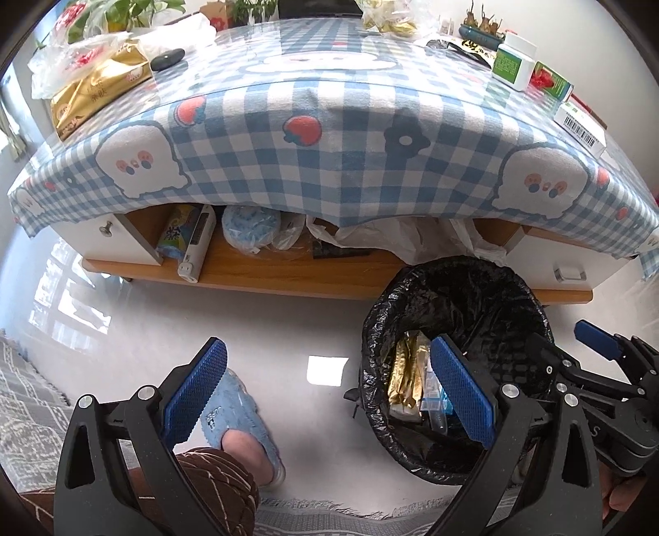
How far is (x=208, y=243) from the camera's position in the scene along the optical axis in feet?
1.35

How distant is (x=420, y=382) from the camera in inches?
15.46

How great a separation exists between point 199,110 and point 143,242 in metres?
0.33

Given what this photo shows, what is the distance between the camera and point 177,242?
38.7 centimetres

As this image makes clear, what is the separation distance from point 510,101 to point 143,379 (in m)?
0.80

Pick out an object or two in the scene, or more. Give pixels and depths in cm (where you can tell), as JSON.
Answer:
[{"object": "gold wrapper", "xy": [406, 377], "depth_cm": 40.5}, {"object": "black bag", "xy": [453, 284], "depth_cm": 32.2}, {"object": "grey rug", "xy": [29, 396]}, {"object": "black remote", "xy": [166, 58]}, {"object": "gold packet", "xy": [98, 90]}, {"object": "blue checked cloth", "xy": [329, 137], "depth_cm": 13.9}]

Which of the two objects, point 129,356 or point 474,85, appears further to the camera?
point 129,356

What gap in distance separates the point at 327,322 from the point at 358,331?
0.223 ft

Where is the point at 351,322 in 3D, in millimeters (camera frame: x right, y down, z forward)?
(50, 109, 524)

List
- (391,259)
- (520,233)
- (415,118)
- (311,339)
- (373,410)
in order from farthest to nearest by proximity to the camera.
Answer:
(311,339) > (391,259) > (520,233) > (373,410) > (415,118)

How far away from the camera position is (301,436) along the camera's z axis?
1.373 ft

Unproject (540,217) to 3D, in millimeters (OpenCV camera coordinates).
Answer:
(202, -51, 174)

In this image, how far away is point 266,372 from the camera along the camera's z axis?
478mm

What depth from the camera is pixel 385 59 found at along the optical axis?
15.7cm

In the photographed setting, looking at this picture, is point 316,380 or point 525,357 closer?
point 525,357

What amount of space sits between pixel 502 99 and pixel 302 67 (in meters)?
0.17

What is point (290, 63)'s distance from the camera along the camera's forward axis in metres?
0.15

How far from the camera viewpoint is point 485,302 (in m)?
0.33
